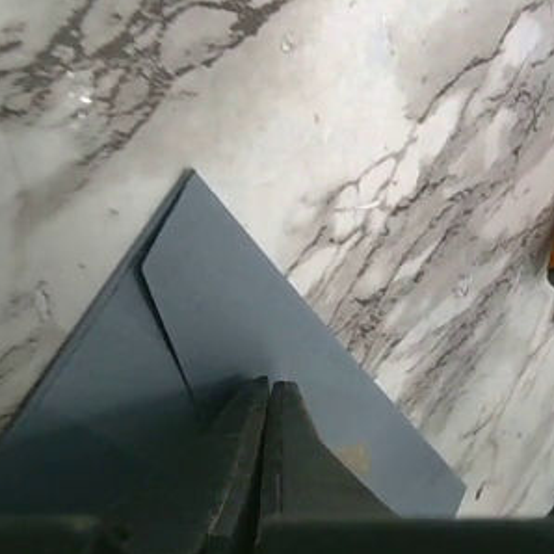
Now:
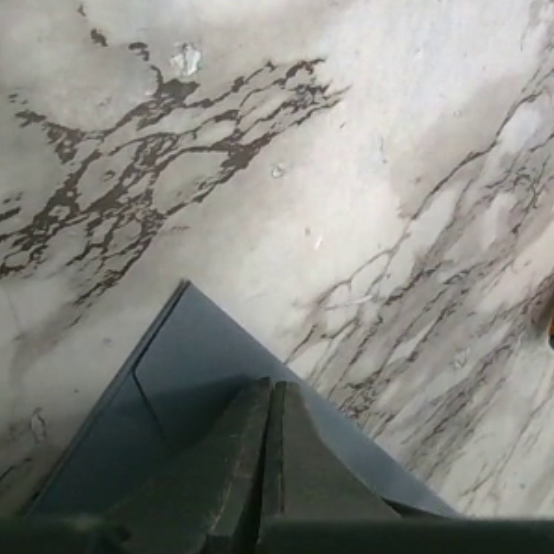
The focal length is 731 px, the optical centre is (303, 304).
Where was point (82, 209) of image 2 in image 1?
[87, 53]
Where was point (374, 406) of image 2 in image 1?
[381, 326]
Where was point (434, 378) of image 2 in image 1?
[437, 304]
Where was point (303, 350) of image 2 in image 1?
[311, 254]
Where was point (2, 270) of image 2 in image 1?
[3, 112]
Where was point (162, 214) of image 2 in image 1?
[170, 74]
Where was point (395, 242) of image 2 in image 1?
[401, 146]
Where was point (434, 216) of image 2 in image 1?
[439, 123]
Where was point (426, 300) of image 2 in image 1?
[431, 215]
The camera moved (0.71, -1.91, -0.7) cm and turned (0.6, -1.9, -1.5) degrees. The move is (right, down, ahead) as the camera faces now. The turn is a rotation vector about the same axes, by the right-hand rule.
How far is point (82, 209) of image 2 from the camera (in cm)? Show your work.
Match in image 1: (87, 53)
Lens distortion: small
Corrected for the turn = (87, 53) rotated by (-0.6, 1.9, 1.5) degrees = (120, 59)
Disparity in y = 59 - 209 = -150 px
Pixels from centre = 59 - 304 = -245 px
Depth = (focal length · move down - pixels from centre · move ahead) / disparity = (731 · (-1.91) - (-245) · (-0.7)) / (-150) = (-1396.21 - 171.5) / (-150) = -1567.71 / (-150) = 10.5 cm
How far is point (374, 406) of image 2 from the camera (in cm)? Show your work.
Match in image 1: (381, 326)
Lens distortion: small
Corrected for the turn = (381, 326) rotated by (-0.6, 1.9, 1.5) degrees = (405, 336)
Disparity in y = 336 - 406 = -70 px
Pixels from centre = 336 - 304 = 32 px
Depth = (focal length · move down - pixels from centre · move ahead) / disparity = (731 · (-1.91) - 32 · (-0.7)) / (-70) = (-1396.21 - (-22.4)) / (-70) = -1373.81 / (-70) = 19.6 cm
